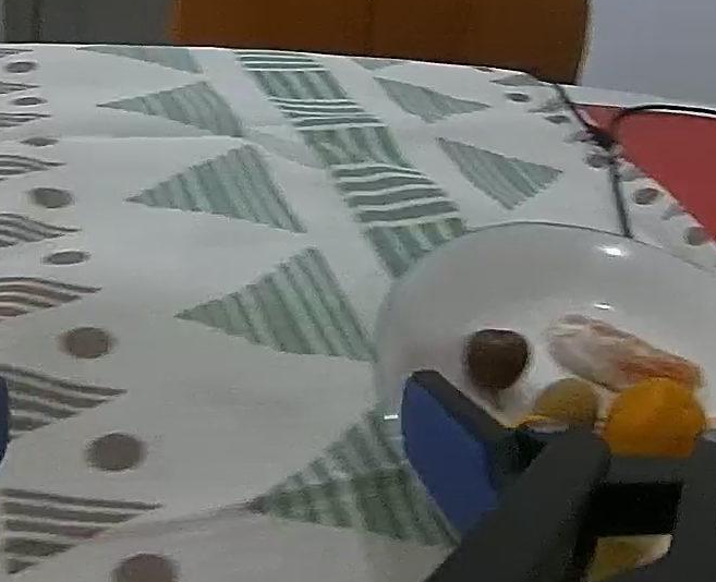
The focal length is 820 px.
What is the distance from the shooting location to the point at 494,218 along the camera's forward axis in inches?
16.14

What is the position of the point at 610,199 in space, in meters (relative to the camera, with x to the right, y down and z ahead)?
(0.149, -0.049, 0.456)

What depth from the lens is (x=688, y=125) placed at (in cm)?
61.7

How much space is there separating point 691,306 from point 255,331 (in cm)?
19.2

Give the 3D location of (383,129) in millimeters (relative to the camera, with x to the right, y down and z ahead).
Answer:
(15, -90, 451)

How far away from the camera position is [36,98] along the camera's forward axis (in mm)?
402

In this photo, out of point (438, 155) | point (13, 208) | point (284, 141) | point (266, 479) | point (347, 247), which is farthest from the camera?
point (438, 155)

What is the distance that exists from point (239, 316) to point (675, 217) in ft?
0.879

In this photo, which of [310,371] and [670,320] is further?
[670,320]

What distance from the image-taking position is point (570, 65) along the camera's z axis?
84.0cm

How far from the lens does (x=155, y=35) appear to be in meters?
1.658

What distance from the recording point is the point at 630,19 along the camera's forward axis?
1.160 meters

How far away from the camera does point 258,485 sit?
9.89 inches

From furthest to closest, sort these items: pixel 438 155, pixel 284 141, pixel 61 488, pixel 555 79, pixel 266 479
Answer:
pixel 555 79 > pixel 438 155 > pixel 284 141 > pixel 266 479 > pixel 61 488

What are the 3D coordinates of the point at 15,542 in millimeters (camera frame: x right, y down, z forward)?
(-95, 75, 212)

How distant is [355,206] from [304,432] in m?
0.146

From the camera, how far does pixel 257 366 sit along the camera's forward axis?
291mm

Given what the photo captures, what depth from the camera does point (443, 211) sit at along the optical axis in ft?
1.323

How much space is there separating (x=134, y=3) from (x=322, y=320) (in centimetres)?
149.1

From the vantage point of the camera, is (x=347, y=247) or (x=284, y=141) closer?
(x=347, y=247)

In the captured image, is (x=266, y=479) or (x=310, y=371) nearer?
(x=266, y=479)

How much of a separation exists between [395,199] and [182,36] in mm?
325

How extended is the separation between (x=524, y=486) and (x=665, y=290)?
279 millimetres
